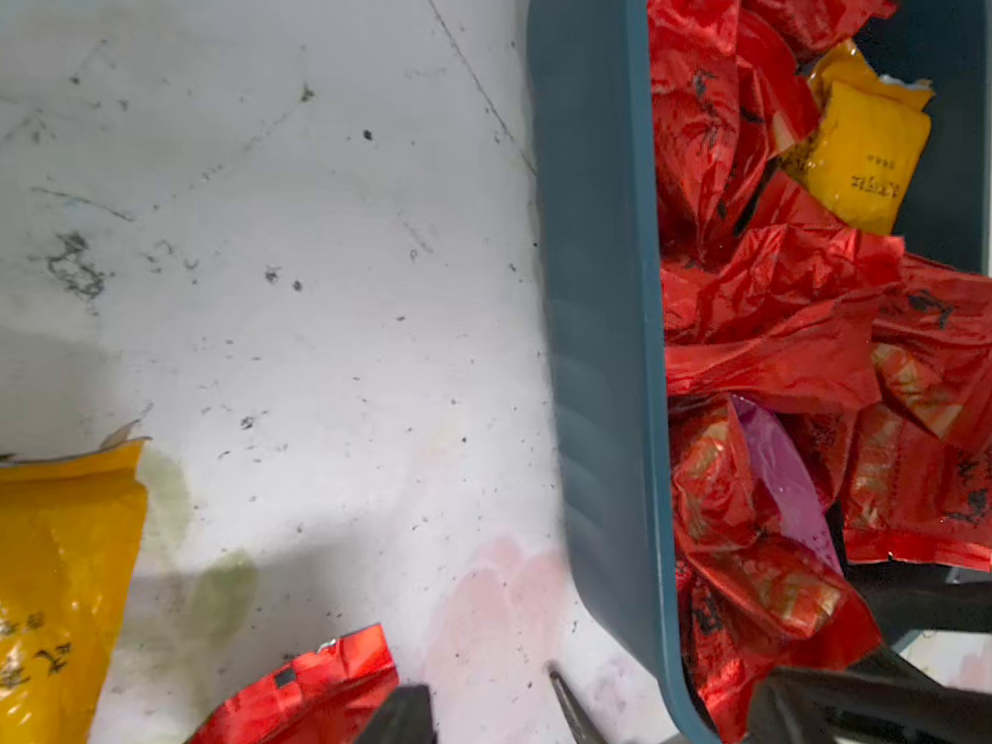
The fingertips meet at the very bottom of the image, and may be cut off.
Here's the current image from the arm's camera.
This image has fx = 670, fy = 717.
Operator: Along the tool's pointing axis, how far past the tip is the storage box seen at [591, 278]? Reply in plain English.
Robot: To be level with the storage box seen at [591, 278], the gripper must still advance 102 mm.
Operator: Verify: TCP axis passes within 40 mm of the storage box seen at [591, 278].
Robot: yes
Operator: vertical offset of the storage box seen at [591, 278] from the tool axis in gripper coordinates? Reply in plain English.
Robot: The gripper's vertical error to the storage box seen at [591, 278], expressed in its own frame, is 22 mm up.
